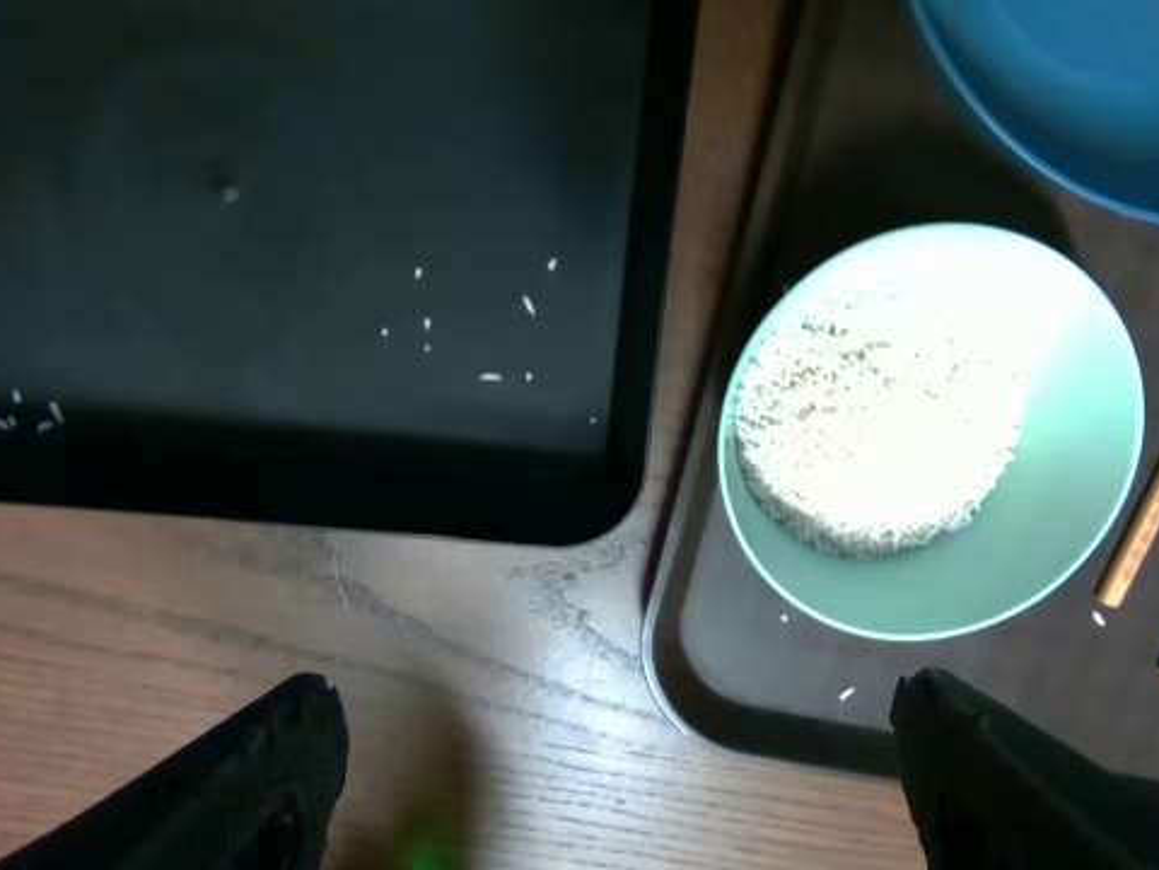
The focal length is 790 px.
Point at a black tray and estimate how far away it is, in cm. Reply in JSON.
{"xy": [158, 184], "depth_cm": 23.7}
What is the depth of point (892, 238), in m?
0.201
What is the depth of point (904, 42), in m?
0.233
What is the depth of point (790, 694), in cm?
28.8
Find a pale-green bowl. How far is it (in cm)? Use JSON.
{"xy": [930, 593], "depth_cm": 24.7}
